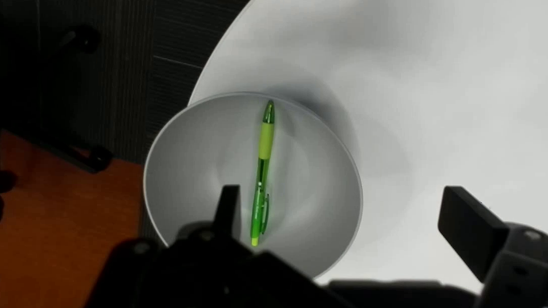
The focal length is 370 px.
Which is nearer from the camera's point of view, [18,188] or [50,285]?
[18,188]

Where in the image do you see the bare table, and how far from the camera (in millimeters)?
(448, 100), 305 millimeters

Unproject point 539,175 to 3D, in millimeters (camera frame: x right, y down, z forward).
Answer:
(225, 19, 317)

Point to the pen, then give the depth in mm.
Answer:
[265, 141], 315 mm

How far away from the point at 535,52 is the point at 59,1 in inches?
47.14

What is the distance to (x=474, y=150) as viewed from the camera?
1.038 feet

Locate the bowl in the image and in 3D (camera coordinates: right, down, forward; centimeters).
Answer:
[328, 202], at (4.8, 4.3, 33.0)

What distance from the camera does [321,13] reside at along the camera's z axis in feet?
0.97

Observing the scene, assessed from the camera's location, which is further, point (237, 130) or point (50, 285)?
point (50, 285)

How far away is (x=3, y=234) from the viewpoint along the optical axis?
1.43m

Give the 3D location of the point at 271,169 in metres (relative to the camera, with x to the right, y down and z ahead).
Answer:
(-0.002, 0.015, 0.344)

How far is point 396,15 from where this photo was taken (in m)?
0.29

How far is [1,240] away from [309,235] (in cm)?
158.4

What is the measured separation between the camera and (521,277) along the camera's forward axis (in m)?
0.09

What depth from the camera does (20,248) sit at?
144.3 centimetres

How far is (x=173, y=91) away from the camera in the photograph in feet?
3.65

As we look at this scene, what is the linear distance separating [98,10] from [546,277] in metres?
1.21

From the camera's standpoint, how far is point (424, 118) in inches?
12.31

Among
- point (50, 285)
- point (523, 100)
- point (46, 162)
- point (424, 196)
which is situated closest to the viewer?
point (523, 100)

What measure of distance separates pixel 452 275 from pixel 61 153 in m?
1.14
